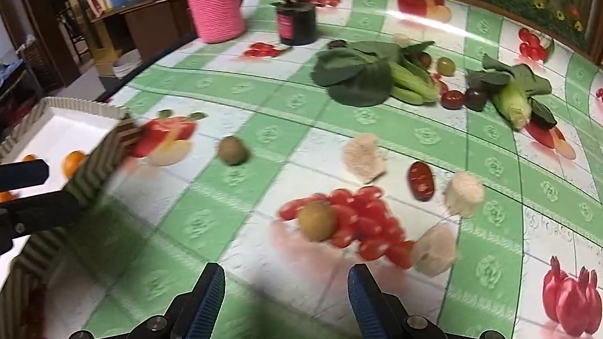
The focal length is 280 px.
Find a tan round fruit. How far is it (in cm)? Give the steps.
Pixel: (316, 217)
Endpoints: (315, 202), (320, 241)
Span in the image = √((320 − 315)² + (241 − 202)²) = 39 px
Physical span ≈ 2.3 cm
Depth = focal length × physical span ÷ span in the image = 280 × 2.3 ÷ 39 = 16.5 cm
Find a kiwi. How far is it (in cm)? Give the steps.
Pixel: (233, 153)
Endpoints: (223, 160), (242, 141)
Span in the image = √((242 − 223)² + (160 − 141)²) = 27 px
Physical span ≈ 2.0 cm
Depth = focal length × physical span ÷ span in the image = 280 × 2.0 ÷ 27 = 20.7 cm
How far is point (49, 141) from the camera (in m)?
0.265
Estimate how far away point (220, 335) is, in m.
0.139
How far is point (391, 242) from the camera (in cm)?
16.2
